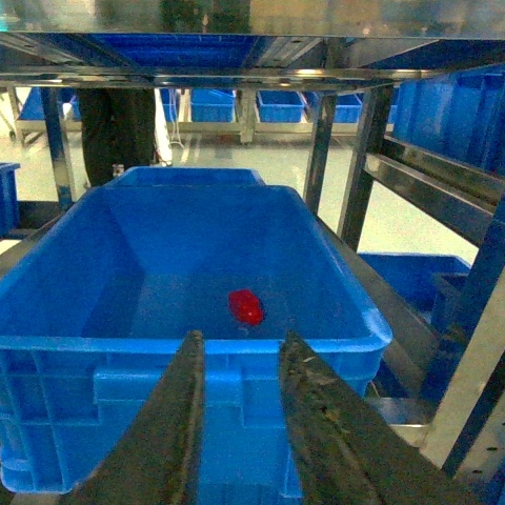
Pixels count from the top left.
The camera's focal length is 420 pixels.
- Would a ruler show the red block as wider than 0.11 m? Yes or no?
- no
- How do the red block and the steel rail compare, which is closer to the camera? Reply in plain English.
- Of the two, the red block and the steel rail, the one nearest the camera is the red block.
